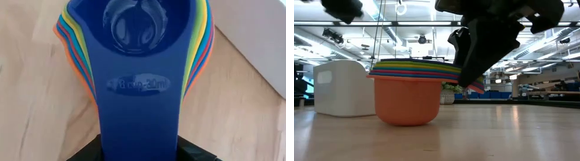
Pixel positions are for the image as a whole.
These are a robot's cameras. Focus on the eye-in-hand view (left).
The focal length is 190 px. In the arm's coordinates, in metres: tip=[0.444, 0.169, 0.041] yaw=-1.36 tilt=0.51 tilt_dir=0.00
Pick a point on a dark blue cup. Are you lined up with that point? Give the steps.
Dark blue cup: pixel (136, 35)
Where the gripper would land: (140, 140)
Error right in the image ≈ -0.009 m
Error up in the image ≈ 0.041 m
Image right, in the arm's axes = (cos(yaw), sin(yaw)) = (cos(-1.36), sin(-1.36)) = (0.209, -0.978)
Image up, in the arm's axes = (-sin(yaw), cos(yaw)) = (0.978, 0.209)
Move = error right × image right + error up × image up = -0.009 × (0.209, -0.978) + 0.041 × (0.978, 0.209) = (0.038, 0.017) m
Goal = tip + move = (0.444, 0.169) + (0.038, 0.017) = (0.482, 0.186) m
Distance to move = √(0.038² + 0.017²) = 0.042 m
Lined up (within 0.02 m)? 0.042 ≥ 0.02, so no
